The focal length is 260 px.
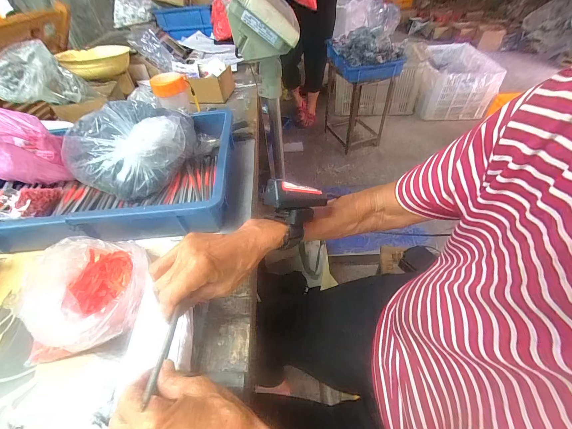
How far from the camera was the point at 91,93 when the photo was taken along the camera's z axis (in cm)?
67.6

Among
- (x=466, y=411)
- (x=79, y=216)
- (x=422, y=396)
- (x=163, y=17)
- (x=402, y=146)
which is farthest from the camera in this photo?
(x=402, y=146)

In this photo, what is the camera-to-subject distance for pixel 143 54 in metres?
0.844

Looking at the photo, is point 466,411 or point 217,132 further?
point 217,132

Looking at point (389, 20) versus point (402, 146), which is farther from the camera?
point (402, 146)

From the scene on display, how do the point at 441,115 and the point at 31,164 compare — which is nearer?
the point at 31,164

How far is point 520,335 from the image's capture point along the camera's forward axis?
0.181 metres

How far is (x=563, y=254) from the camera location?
0.166 m

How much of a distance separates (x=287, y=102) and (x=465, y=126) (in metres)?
1.283

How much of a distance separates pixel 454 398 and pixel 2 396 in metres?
0.472

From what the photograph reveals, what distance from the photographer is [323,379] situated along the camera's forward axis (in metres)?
0.431

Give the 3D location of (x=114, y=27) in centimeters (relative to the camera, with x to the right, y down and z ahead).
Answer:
(-81.5, -88.7, 122.4)

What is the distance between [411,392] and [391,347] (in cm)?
5.6

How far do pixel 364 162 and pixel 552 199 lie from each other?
143.8 cm

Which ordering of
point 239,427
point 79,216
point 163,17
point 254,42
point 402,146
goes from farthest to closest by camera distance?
point 402,146 → point 163,17 → point 254,42 → point 79,216 → point 239,427

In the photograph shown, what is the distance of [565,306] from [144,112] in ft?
1.707

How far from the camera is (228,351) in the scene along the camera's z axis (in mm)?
304

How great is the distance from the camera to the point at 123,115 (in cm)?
41.4

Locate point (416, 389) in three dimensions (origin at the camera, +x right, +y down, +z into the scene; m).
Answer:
(0.139, 0.185, 0.274)

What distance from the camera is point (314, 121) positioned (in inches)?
73.49

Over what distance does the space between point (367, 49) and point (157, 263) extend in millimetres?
1255

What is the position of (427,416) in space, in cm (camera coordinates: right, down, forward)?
(14.0, 19.9, 25.5)

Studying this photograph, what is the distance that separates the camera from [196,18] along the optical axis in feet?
3.881
